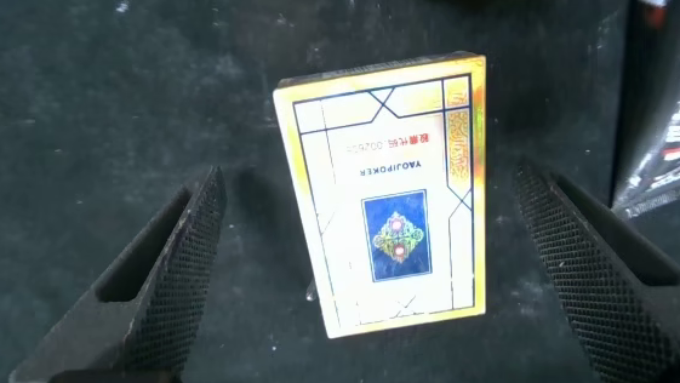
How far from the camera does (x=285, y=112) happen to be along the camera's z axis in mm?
113

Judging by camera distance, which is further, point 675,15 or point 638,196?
point 638,196

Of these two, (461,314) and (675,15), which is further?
(461,314)

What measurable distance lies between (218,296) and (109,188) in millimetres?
58

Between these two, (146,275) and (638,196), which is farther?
(638,196)

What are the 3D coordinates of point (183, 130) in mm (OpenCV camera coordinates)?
(-52, -20, 129)

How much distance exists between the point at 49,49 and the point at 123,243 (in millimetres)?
69

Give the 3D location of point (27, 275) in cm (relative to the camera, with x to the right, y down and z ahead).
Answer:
(-12.0, 3.2, 14.8)

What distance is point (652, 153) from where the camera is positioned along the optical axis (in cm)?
13.0

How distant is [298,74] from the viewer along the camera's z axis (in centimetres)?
12.5

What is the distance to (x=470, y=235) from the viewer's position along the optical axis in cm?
13.5

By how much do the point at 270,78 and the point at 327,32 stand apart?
0.075 feet

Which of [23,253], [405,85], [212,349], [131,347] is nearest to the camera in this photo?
[131,347]

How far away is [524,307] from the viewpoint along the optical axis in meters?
0.173

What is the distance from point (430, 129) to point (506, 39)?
0.133ft

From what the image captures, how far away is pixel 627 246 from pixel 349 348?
123mm

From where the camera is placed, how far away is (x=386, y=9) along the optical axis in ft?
0.389

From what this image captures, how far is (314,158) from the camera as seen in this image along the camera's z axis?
12.0cm

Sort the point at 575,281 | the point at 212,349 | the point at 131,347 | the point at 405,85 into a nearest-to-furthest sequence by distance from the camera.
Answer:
the point at 131,347
the point at 575,281
the point at 405,85
the point at 212,349

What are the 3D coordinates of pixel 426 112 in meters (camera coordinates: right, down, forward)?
(0.025, -0.024, 0.116)

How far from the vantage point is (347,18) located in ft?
0.390

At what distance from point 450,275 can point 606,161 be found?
73 millimetres

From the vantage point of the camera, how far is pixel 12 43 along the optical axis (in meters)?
0.115
